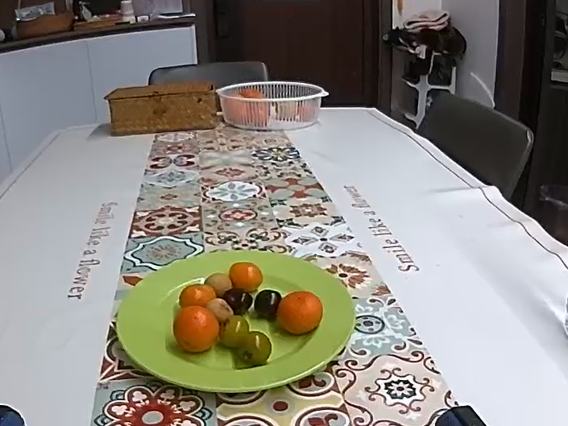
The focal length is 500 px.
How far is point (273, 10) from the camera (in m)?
2.278
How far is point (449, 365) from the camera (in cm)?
40.2
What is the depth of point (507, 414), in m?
0.343
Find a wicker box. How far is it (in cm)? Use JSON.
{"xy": [188, 105], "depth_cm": 111.0}
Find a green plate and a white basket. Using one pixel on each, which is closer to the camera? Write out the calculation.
Green plate: pixel (147, 312), depth ≈ 47.2 cm
White basket: pixel (282, 105), depth ≈ 107.2 cm
Comparison: 47.2 < 107.2
Closer: green plate
